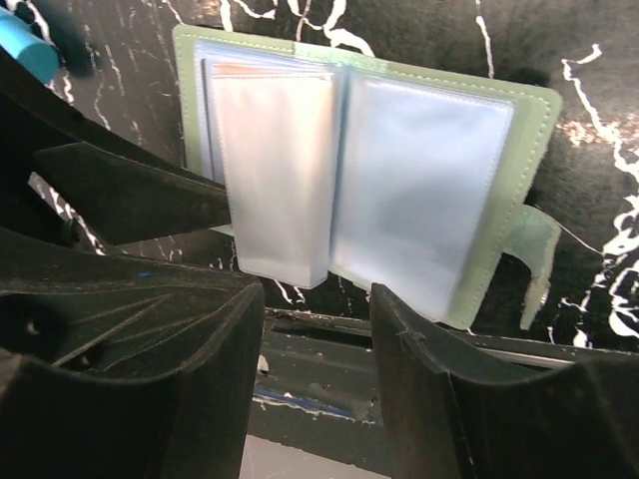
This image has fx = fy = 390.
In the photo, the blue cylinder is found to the left of the gripper.
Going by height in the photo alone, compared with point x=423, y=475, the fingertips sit higher.
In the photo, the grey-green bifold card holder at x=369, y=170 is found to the right of the gripper.
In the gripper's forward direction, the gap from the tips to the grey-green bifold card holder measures 1.8 inches.
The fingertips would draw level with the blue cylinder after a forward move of 4.7 inches.
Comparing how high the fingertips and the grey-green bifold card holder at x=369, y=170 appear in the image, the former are lower.
